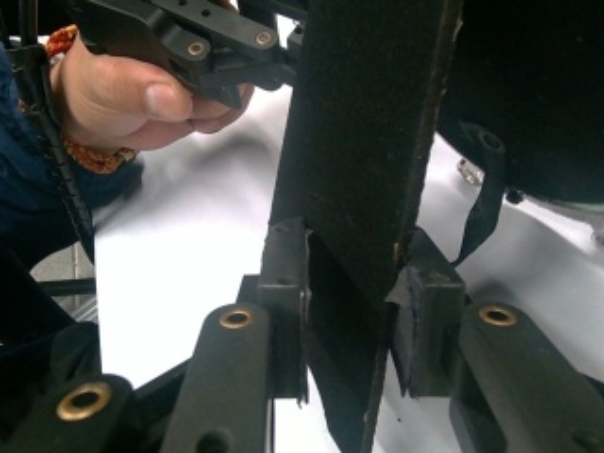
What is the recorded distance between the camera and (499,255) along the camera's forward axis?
14.5 centimetres

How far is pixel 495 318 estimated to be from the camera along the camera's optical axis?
2.50 inches

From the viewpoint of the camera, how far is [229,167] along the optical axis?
0.836ft

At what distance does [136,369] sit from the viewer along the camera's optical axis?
0.19 m

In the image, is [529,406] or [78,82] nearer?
[529,406]

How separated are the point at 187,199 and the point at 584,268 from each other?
0.21m

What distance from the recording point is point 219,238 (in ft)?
0.72

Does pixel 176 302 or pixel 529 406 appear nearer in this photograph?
pixel 529 406

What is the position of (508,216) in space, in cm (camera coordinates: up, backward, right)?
(0.4, -15.2, 7.8)

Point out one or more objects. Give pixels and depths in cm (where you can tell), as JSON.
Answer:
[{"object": "thin black ribbon", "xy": [480, 202]}, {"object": "black handle", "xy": [363, 142], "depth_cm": 7.7}]

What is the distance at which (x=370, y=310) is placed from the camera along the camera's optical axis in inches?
3.09

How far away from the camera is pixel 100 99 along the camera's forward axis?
175mm

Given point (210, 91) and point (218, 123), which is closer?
point (210, 91)

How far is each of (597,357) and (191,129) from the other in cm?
21.6

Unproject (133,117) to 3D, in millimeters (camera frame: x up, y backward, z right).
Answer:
(53, -202, -83)

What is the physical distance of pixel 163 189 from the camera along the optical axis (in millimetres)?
273

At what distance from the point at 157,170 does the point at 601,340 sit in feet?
0.87
